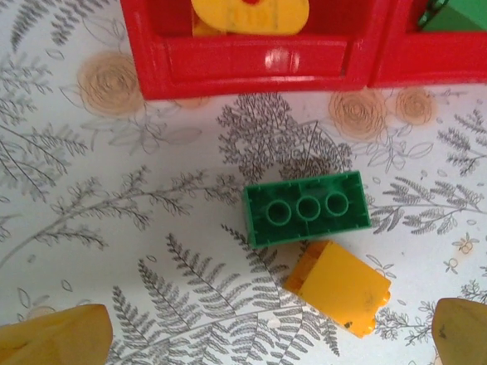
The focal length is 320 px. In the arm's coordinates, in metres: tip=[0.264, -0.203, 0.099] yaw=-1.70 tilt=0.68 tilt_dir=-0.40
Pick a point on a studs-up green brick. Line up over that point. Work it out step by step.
Studs-up green brick: at (294, 211)
Where the gripper would land: (237, 293)
Gap right in the image ≈ 0.027 m
Gap up in the image ≈ 0.042 m
Image right, in the arm's axes = (cos(yaw), sin(yaw)) = (cos(-1.70), sin(-1.70)) = (-0.129, -0.992)
Image up, in the arm's axes = (-sin(yaw), cos(yaw)) = (0.992, -0.129)
Move = gap right · image right + gap up · image up = 0.027 · (-0.129, -0.992) + 0.042 · (0.992, -0.129) = (0.038, -0.032) m
New position = tip + move = (0.264, -0.203) + (0.038, -0.032) = (0.302, -0.235) m
Length of the move = √(0.038² + (-0.032)²) = 0.050 m
Lined up to begin with (within 0.02 m)? 0.050 ≥ 0.02, so no
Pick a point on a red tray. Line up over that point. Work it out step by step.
Red tray: at (331, 55)
Where the gripper would land: (237, 293)
Gap right in the image ≈ 0.043 m
Gap up in the image ≈ 0.120 m
Image right, in the arm's axes = (cos(yaw), sin(yaw)) = (cos(-1.70), sin(-1.70)) = (-0.129, -0.992)
Image up, in the arm's axes = (-sin(yaw), cos(yaw)) = (0.992, -0.129)
Move = gap right · image right + gap up · image up = 0.043 · (-0.129, -0.992) + 0.120 · (0.992, -0.129) = (0.113, -0.058) m
New position = tip + move = (0.264, -0.203) + (0.113, -0.058) = (0.377, -0.261) m
Length of the move = √(0.113² + (-0.058)²) = 0.127 m
Lined up to begin with (within 0.02 m)? 0.127 ≥ 0.02, so no
